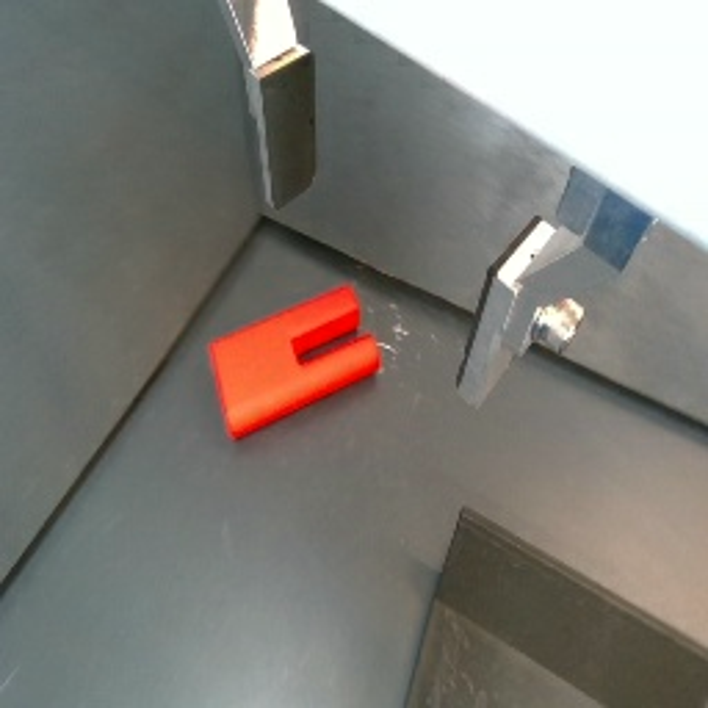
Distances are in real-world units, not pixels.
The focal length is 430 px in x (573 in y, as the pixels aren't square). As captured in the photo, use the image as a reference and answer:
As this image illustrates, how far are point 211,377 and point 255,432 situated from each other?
0.05 meters

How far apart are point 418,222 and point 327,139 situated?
0.09 metres

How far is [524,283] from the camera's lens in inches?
4.16

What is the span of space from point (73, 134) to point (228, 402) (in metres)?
0.15

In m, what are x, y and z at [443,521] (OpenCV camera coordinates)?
(0.057, 0.072, 0.251)

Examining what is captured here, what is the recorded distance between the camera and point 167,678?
214 millimetres

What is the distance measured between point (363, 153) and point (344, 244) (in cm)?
5.2

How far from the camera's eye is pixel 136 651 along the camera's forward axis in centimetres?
21.9

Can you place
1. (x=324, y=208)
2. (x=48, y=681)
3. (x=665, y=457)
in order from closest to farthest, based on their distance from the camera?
(x=48, y=681)
(x=665, y=457)
(x=324, y=208)

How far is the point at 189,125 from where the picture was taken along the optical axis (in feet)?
1.03

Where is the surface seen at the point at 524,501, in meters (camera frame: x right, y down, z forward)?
(0.106, 0.065, 0.256)

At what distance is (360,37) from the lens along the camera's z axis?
314 millimetres

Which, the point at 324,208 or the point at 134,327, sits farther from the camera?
the point at 324,208

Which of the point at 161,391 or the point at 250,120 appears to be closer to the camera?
the point at 161,391

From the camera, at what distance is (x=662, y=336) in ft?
0.90

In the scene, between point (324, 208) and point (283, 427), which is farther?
point (324, 208)

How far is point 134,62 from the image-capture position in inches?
11.34

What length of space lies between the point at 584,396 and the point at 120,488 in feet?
0.98

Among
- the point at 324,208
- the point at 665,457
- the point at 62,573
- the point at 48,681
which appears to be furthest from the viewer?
the point at 324,208

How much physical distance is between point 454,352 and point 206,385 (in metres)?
0.17

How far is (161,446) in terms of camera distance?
0.886 feet

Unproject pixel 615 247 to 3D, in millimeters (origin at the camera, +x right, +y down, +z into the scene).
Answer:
(57, -17, 91)

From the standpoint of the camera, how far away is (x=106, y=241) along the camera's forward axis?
0.27m
